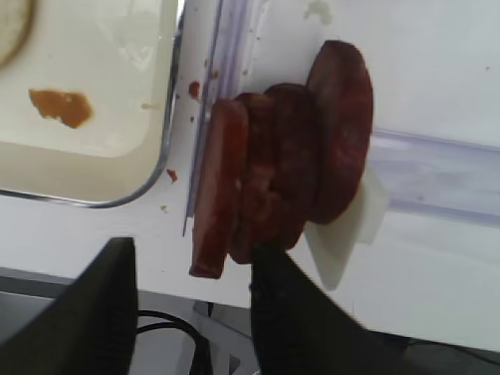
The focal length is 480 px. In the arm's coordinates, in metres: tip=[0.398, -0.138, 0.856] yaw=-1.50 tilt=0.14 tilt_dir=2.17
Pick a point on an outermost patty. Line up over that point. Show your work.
Outermost patty: pixel (216, 184)
Spot straight below the gripper: (203, 222)
Offset right in the picture ≈ 0.003 m
Offset up in the picture ≈ 0.012 m
Picture right, in the arm's axes = (cos(yaw), sin(yaw)) = (cos(-1.50), sin(-1.50)) = (0.071, -0.997)
Picture up, in the arm's axes = (-sin(yaw), cos(yaw)) = (0.997, 0.071)
Move = offset right × picture right + offset up × picture up = 0.003 × (0.071, -0.997) + 0.012 × (0.997, 0.071) = (0.012, -0.002) m
Goal = tip + move = (0.398, -0.138) + (0.012, -0.002) = (0.410, -0.140) m
Length of the move = √(0.012² + (-0.002)²) = 0.012 m
Lined up before the move (within 0.02 m)? 0.012 < 0.02, so yes
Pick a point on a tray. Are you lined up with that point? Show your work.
Tray: pixel (124, 48)
Spot straight below the gripper: (203, 222)
Offset right in the picture ≈ -0.039 m
Offset up in the picture ≈ 0.032 m
Picture right, in the arm's axes = (cos(yaw), sin(yaw)) = (cos(-1.50), sin(-1.50)) = (0.071, -0.997)
Picture up, in the arm's axes = (-sin(yaw), cos(yaw)) = (0.997, 0.071)
Move = offset right × picture right + offset up × picture up = -0.039 × (0.071, -0.997) + 0.032 × (0.997, 0.071) = (0.029, 0.041) m
Goal = tip + move = (0.398, -0.138) + (0.029, 0.041) = (0.427, -0.097) m
Length of the move = √(0.029² + 0.041²) = 0.050 m
Lined up (within 0.02 m)? 0.050 ≥ 0.02, so no
